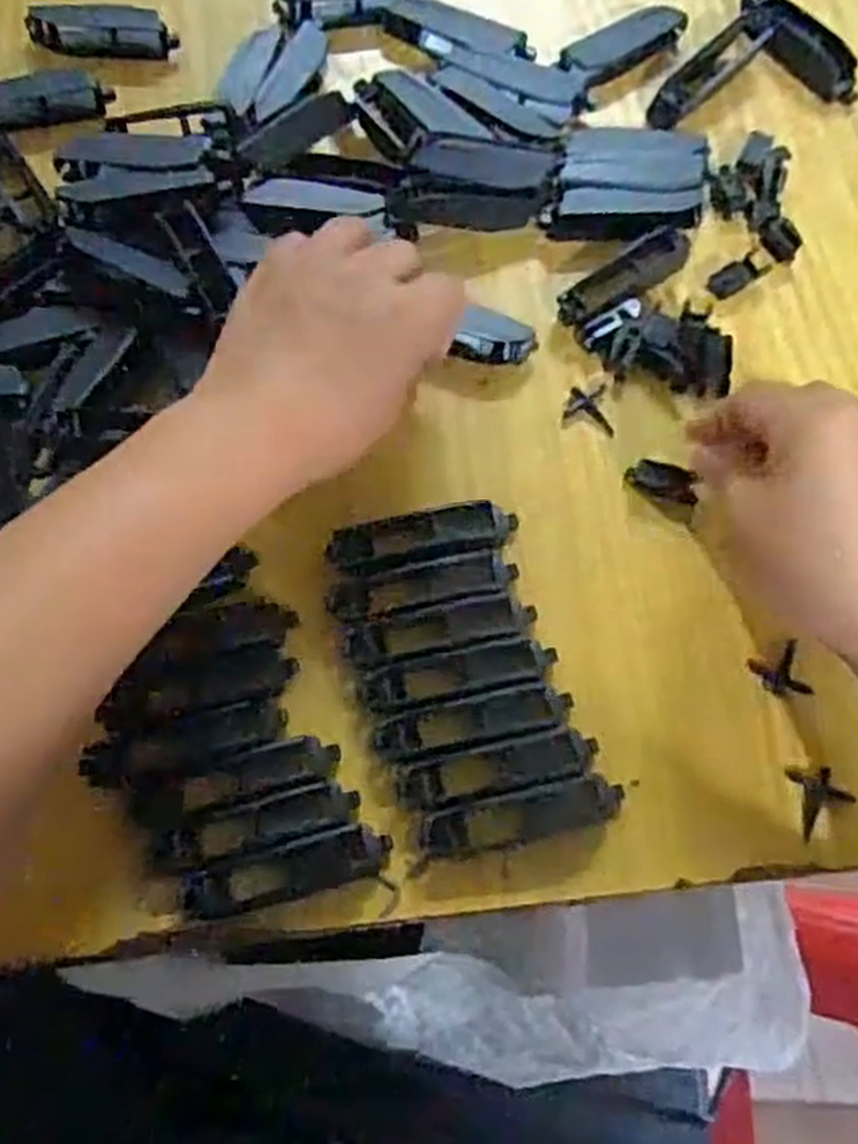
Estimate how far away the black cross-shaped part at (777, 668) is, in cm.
37.0
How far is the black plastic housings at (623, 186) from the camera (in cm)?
44.3
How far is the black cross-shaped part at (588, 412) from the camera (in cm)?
41.0
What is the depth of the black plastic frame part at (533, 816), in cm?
35.1
